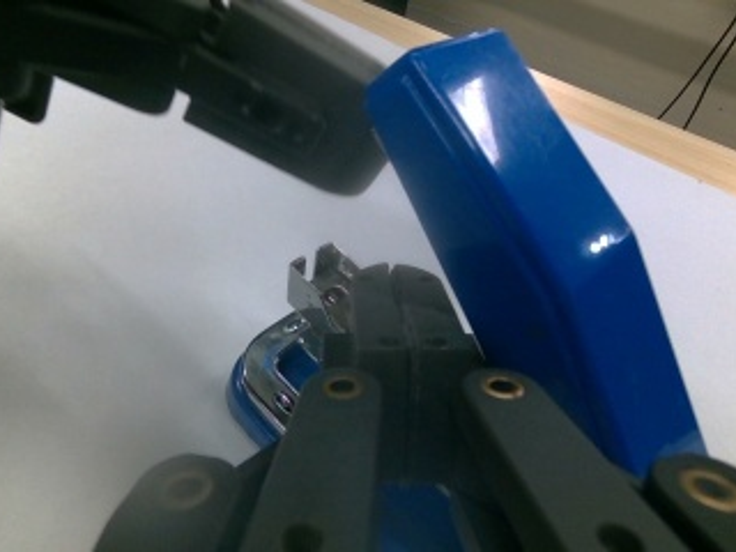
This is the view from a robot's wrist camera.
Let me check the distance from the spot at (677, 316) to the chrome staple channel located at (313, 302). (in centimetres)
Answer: 14.2
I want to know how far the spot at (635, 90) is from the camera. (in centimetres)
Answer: 120.7
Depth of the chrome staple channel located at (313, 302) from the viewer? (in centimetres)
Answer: 11.8
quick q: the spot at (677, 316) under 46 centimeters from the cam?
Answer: Yes
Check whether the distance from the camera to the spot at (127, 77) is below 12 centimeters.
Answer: Yes
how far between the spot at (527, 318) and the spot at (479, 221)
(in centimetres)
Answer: 1.6
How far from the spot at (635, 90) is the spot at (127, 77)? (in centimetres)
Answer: 137.8
